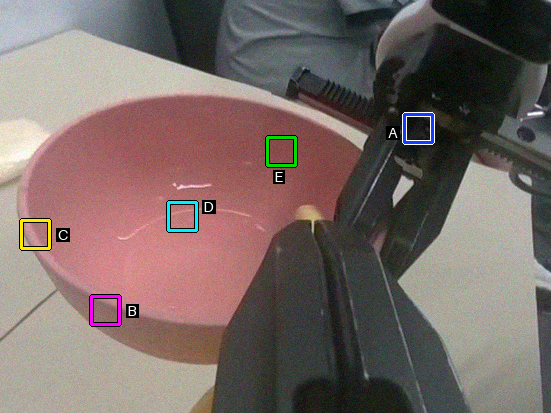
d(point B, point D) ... 9.6cm
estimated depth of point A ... 15.6cm
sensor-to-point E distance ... 21.3cm
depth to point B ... 12.0cm
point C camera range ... 13.3cm
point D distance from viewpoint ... 21.3cm
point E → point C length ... 11.2cm
